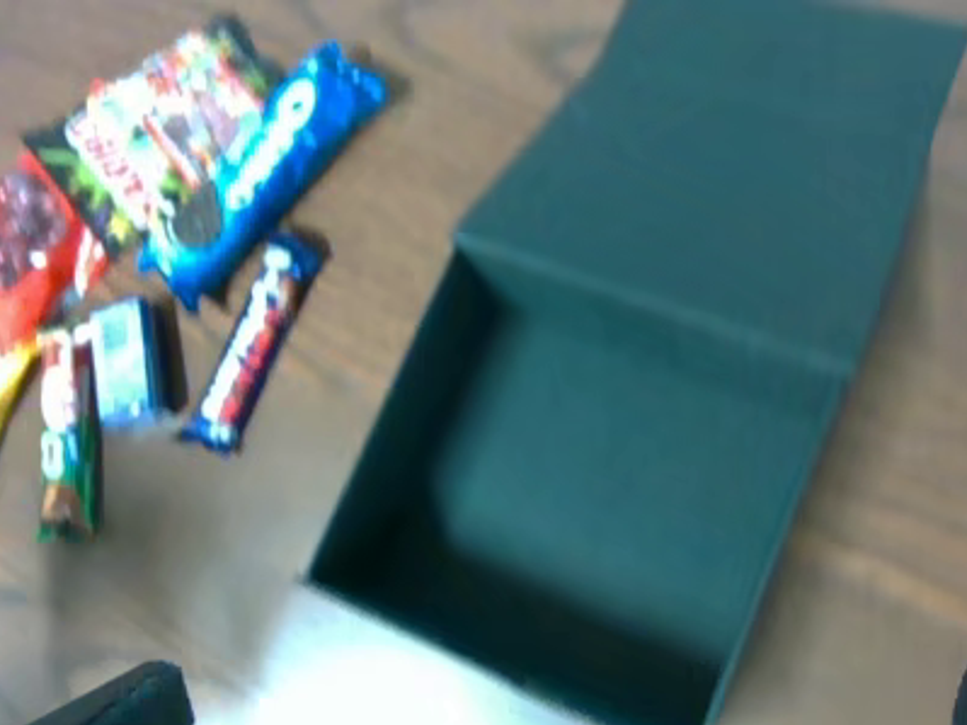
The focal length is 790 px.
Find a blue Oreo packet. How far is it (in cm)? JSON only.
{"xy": [335, 93], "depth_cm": 47.4}
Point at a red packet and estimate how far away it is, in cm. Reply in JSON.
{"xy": [6, 258], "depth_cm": 50.1}
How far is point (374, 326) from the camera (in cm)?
47.5
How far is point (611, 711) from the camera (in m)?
0.398
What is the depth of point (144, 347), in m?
0.477
